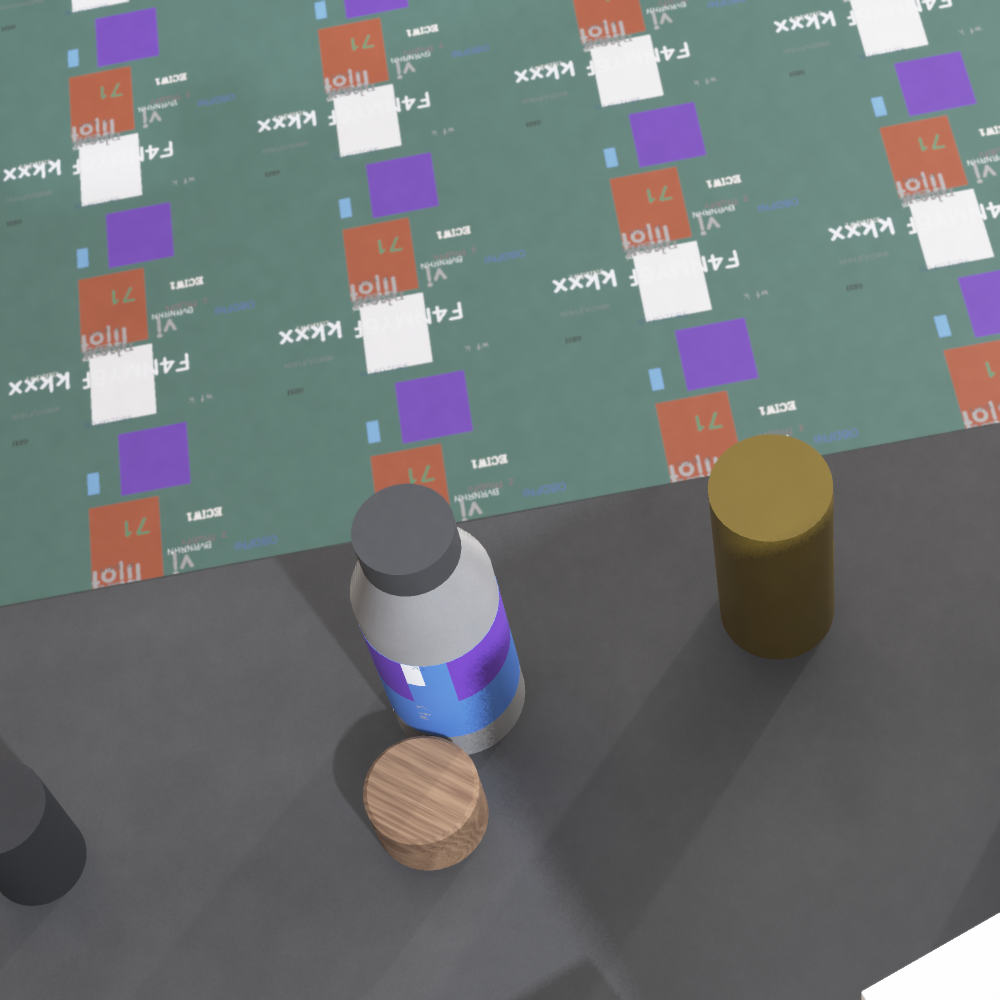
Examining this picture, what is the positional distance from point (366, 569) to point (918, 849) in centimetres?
19.3

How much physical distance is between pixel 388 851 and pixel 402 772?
1.08 inches

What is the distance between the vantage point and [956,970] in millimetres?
451

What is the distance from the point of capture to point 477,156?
6.202ft

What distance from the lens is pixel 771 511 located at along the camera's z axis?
671 mm

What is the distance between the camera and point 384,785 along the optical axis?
702 millimetres

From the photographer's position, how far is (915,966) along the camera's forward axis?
0.453 metres

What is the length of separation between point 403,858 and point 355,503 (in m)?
1.037

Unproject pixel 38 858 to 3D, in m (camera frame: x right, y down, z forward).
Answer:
(-0.142, 0.110, 0.699)

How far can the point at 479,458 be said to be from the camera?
5.711 ft

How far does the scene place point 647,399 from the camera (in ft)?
5.734

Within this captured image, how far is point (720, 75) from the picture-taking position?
6.234 feet

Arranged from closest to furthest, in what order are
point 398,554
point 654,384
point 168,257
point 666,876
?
point 398,554 < point 666,876 < point 654,384 < point 168,257

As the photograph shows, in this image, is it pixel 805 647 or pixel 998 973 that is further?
pixel 805 647

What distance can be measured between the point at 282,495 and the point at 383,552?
1.111m

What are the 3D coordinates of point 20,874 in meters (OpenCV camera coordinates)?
(-0.148, 0.116, 0.701)

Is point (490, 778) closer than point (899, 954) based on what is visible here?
No
